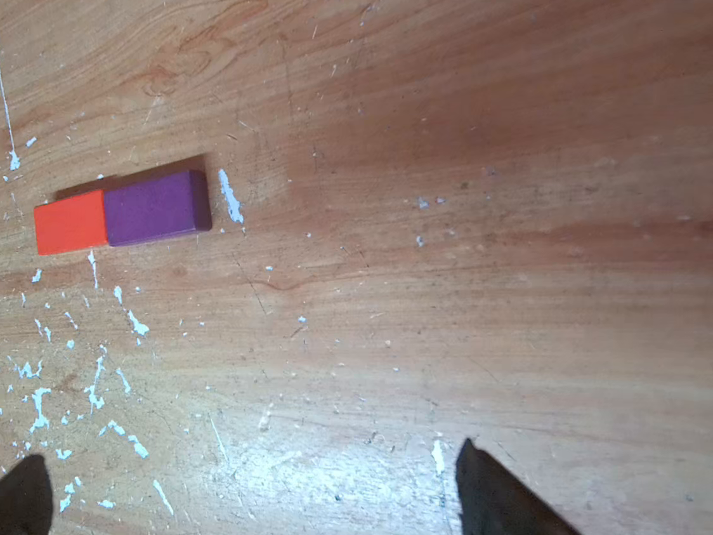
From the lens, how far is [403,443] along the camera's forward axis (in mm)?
193

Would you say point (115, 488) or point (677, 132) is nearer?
point (677, 132)

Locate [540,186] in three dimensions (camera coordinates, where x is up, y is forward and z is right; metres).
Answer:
(0.029, 0.175, 0.064)

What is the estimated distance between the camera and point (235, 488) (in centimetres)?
21.4

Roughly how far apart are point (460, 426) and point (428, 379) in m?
0.019

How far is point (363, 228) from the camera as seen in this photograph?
191mm

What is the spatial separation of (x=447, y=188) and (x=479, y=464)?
10.7 cm

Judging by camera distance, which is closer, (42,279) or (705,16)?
(705,16)

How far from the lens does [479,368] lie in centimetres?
18.4

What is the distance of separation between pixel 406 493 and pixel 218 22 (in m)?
0.222

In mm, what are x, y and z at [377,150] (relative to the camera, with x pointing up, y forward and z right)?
(47, 187, 7)

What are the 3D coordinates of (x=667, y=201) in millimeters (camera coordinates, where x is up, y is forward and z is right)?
(21, 167, 98)

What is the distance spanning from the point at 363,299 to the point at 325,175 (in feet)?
0.178

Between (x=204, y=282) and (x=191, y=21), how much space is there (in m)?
0.129

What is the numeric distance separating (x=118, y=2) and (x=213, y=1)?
0.068 metres

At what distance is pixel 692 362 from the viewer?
169 mm

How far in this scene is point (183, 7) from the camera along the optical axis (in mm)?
206

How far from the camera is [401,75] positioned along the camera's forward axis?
183mm

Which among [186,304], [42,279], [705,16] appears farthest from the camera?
[42,279]

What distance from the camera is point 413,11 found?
0.592 ft

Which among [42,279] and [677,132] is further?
[42,279]

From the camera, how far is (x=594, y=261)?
173mm

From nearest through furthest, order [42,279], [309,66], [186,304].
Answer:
[309,66] < [186,304] < [42,279]
